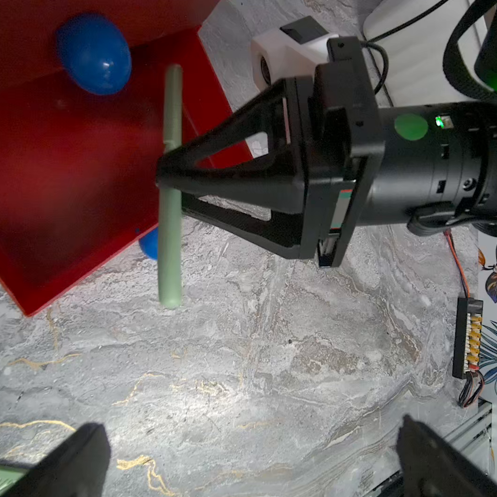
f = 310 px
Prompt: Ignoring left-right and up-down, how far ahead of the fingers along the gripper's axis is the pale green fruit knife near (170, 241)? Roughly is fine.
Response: around 11cm

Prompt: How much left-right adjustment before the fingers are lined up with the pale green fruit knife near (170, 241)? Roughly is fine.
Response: 5cm to the left

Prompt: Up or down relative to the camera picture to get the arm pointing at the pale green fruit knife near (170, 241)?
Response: up

